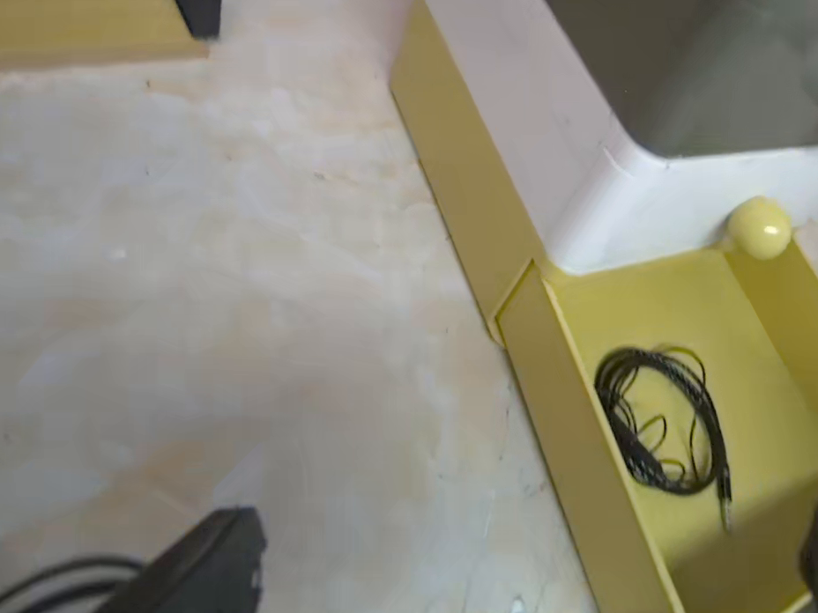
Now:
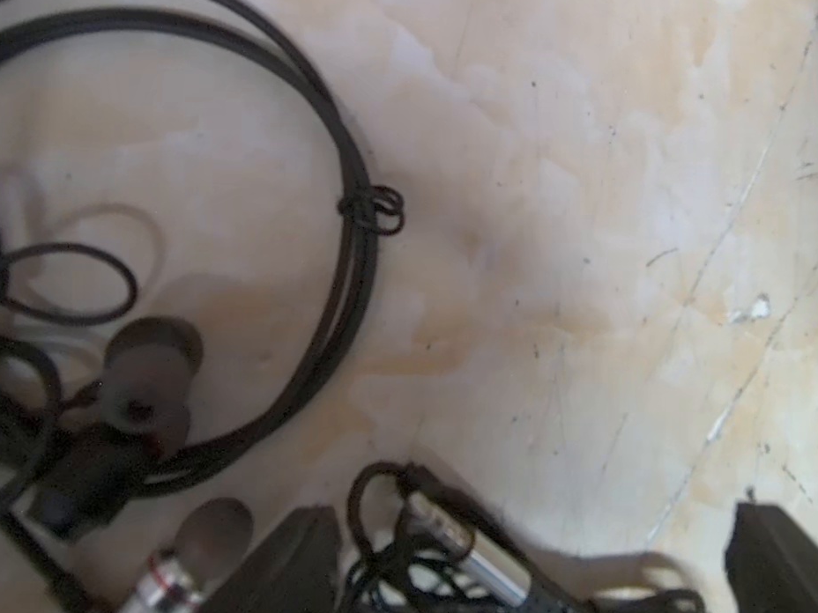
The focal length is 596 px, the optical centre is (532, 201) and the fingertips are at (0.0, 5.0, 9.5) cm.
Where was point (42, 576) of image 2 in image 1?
out of view
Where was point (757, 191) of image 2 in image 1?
[494, 524]
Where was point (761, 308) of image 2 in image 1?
[517, 607]
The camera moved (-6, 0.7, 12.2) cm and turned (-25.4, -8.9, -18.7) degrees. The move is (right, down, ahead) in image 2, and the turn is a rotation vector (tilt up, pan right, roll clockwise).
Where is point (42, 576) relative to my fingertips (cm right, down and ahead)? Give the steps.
Match in image 1: out of view, so can't triangulate
Estimated depth ~ 9.7 cm
Right of the camera ~ -8.1 cm
Down from the camera ~ 5.8 cm
Offset = (right, down, depth) - fingertips = (-8.1, 5.8, 9.7) - (0.0, 5.0, 9.5) = (-8.1, 0.8, 0.2) cm
If I closed now, would that point be between the fingertips? no
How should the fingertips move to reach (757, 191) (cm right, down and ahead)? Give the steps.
Match in image 1: (494, 524)
Lens distortion: small
Corrected for the turn = (494, 524) rotated by (25.4, 8.9, 18.7) degrees = (536, 225)
Parallax in x = 536 - 757 = -221 px
Pixels from centre = 536 - 532 = 4 px
Depth = (focal length * move right - pixels from centre * move ahead) / parallax = (596 * (-6) - 4 * 12.2) / (-221) = (-3576 - 48.8) / (-221) = -3624.8 / (-221) = 16.4 cm
Right of the camera = (x - centre x) * depth / focal length = (757 - 532) * 16.4 / 596 = 6.2 cm
Down from the camera = (y - centre y) * depth / focal length = (191 - 201) * 16.4 / 596 = -0.3 cm
Offset = (right, down, depth) - fingertips = (6.2, -0.3, 16.4) - (0.0, 5.0, 9.5) = (6.2, -5.3, 6.9) cm
If I closed now, would that point be between the fingertips? no
